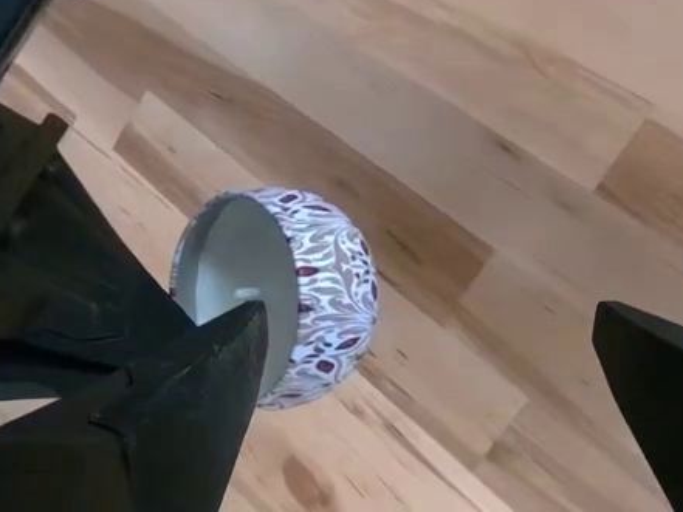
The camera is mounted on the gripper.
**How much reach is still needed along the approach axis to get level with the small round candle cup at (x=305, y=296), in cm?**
Approx. 1.2cm.

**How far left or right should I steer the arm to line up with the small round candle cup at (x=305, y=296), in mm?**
32mm to the left to line up with the small round candle cup at (x=305, y=296).

